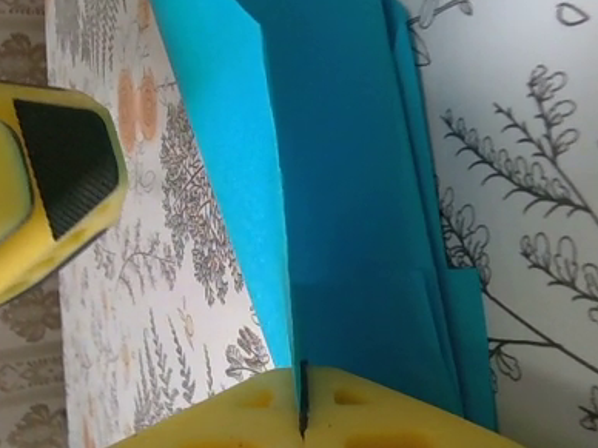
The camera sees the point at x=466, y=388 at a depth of 8.7 cm.
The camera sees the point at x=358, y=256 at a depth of 9.5 cm.
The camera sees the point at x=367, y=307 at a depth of 9.5 cm.
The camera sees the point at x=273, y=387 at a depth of 8.5 cm.
